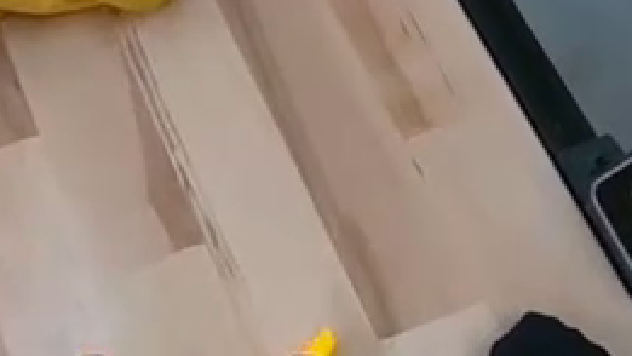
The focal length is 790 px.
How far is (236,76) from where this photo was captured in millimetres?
323

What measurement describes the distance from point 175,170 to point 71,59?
0.064m

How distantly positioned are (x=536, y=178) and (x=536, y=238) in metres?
0.025

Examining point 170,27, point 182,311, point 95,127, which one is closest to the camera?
point 182,311

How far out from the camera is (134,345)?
0.269 metres

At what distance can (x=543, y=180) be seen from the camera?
13.07 inches

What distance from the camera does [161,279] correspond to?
0.281 meters

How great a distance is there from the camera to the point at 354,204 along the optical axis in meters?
0.310

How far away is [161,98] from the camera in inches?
12.25

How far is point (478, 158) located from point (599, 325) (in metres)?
0.076

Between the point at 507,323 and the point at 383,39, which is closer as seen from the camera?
the point at 507,323

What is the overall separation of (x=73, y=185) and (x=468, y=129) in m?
0.157

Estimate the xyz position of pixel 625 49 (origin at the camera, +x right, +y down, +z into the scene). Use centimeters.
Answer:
(50.9, -21.1, 150.3)

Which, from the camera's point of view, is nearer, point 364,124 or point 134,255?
point 134,255

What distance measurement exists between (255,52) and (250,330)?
116mm

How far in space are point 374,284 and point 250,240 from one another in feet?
0.157

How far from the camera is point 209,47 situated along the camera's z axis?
1.069ft

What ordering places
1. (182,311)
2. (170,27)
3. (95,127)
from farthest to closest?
(170,27) > (95,127) > (182,311)

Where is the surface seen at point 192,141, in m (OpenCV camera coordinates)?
(-0.048, -0.014, 0.306)

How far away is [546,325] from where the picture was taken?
0.948 feet

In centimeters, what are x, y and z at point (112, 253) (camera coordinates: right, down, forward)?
(-7.4, 2.7, 28.1)

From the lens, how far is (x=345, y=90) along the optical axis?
330 millimetres
